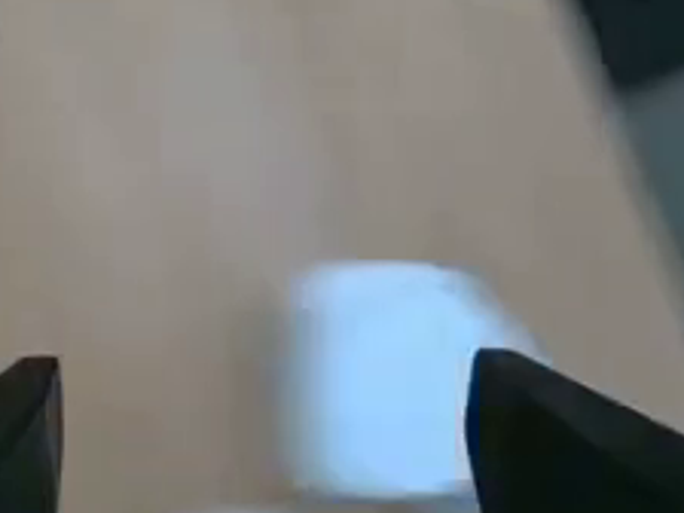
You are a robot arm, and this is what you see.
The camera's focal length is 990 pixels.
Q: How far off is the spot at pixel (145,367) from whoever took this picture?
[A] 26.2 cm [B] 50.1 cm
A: A
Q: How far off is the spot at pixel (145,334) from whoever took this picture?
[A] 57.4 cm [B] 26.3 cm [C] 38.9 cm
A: B
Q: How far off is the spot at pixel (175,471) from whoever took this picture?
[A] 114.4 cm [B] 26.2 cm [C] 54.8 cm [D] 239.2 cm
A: B
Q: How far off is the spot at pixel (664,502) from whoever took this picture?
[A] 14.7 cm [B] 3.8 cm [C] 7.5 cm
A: C
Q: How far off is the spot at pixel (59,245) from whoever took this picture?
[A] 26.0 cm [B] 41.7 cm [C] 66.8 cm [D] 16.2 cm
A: A
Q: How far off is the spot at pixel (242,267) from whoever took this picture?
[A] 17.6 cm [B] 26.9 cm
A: B
